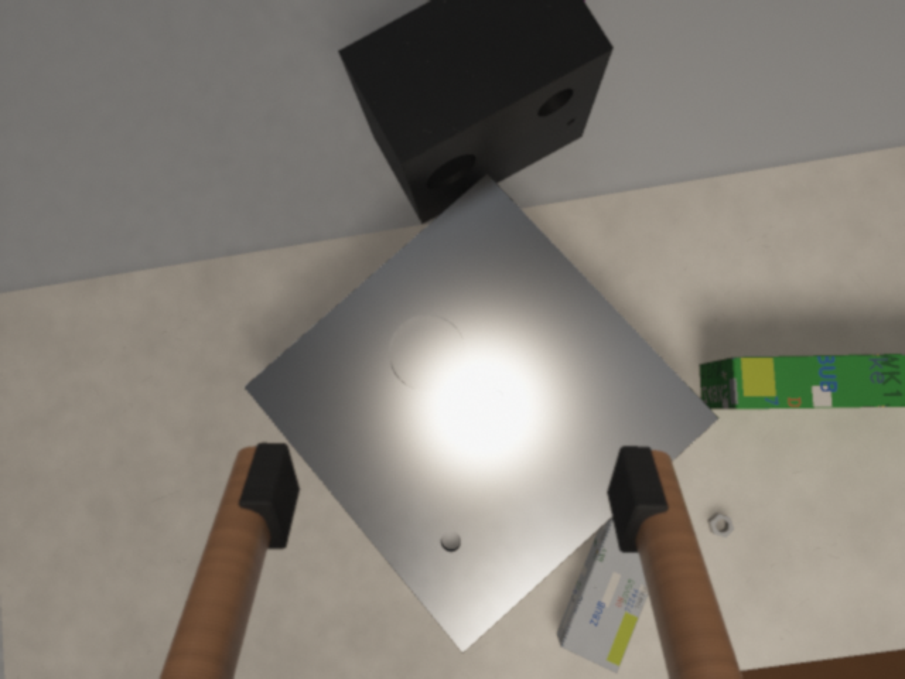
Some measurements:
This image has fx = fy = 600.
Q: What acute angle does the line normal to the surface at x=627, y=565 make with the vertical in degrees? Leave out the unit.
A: 0
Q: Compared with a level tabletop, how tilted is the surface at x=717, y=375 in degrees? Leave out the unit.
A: 90
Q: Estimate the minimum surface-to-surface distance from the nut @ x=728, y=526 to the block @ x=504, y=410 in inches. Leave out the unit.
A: 2
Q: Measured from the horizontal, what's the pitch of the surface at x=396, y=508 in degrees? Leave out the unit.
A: 0
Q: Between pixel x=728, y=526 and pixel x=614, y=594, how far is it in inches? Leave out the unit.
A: 3
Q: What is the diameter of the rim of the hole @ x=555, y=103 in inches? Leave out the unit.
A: 1
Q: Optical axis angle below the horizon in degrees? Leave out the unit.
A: 83
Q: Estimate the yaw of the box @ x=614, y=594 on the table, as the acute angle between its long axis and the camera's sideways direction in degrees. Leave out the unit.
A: 66
